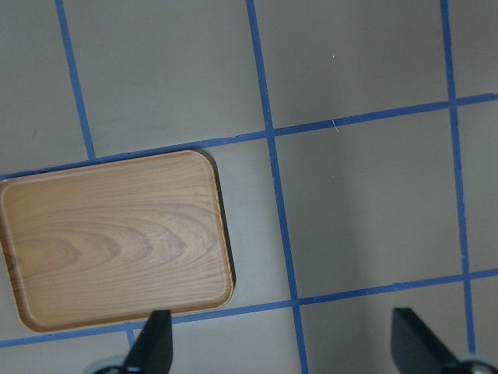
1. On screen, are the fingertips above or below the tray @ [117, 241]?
The fingertips appear below the tray @ [117, 241] in the image.
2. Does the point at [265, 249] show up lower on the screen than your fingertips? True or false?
False.
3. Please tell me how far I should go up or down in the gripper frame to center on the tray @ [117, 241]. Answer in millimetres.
Move the gripper 52mm down.
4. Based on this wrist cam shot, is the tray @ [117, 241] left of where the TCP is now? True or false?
true
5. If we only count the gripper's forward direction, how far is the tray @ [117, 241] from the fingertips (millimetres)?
The tray @ [117, 241]: 335mm.
